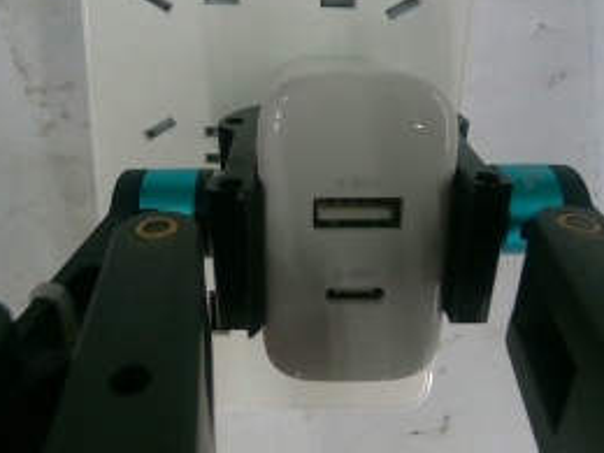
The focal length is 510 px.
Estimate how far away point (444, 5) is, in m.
0.107
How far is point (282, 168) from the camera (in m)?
0.088
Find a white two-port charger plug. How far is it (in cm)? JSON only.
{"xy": [356, 140], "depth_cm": 8.7}
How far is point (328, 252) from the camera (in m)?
0.092
